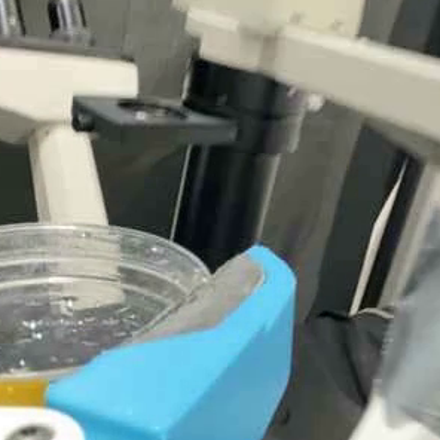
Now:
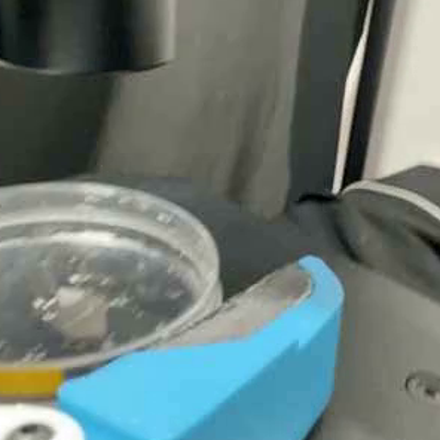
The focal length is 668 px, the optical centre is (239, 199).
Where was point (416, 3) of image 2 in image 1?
[439, 171]
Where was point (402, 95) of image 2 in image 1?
[418, 241]
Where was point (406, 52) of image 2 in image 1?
[426, 207]
